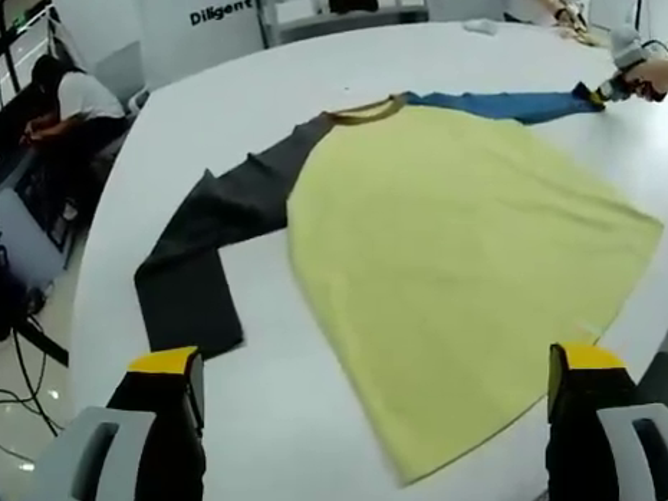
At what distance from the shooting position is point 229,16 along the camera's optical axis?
5.945ft

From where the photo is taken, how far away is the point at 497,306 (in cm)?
20.2

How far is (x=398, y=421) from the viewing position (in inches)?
6.55

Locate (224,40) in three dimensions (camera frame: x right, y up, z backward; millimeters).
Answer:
(-960, 1648, -1940)

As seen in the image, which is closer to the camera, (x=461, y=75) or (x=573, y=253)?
(x=573, y=253)

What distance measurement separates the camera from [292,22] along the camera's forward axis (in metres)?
1.598

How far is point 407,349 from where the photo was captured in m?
0.196

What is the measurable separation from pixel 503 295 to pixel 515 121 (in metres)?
0.300

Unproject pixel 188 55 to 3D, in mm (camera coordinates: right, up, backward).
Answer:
(-1242, 1504, -1890)

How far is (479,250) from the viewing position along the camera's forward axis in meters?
0.236

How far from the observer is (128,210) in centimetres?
36.1

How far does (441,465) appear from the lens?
142 mm

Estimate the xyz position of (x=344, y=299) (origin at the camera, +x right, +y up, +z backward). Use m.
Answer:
(0.007, -0.037, -0.230)

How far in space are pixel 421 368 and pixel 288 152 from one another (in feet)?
0.969

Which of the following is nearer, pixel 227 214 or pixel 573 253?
pixel 573 253

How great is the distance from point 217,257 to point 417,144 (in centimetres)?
26.1

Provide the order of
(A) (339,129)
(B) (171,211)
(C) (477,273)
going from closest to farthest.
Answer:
(C) (477,273)
(B) (171,211)
(A) (339,129)

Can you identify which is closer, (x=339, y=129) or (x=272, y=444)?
(x=272, y=444)

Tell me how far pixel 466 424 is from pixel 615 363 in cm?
11.4

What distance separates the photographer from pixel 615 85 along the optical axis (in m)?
0.299

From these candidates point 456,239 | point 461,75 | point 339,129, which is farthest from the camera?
point 461,75

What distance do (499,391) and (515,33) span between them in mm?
1315

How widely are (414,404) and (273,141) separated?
1.203ft
